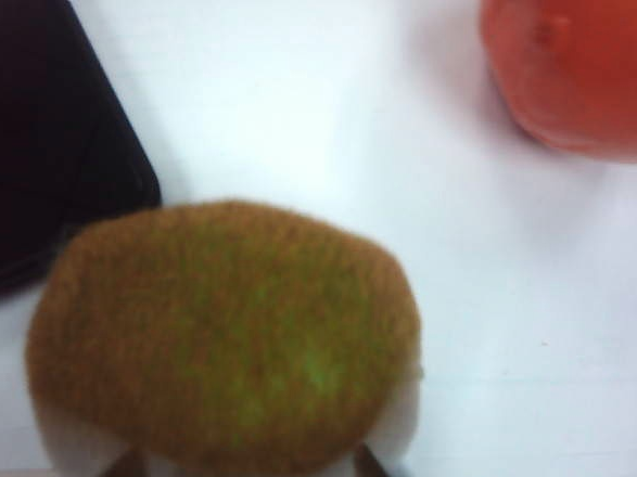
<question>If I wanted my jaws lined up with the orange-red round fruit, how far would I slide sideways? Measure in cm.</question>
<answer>6.3 cm right.</answer>
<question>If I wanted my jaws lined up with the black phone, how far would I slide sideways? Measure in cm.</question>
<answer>4.8 cm left.</answer>
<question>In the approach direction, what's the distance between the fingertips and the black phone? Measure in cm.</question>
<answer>4.4 cm.</answer>
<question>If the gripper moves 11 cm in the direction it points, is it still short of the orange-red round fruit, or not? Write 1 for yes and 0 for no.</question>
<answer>0</answer>
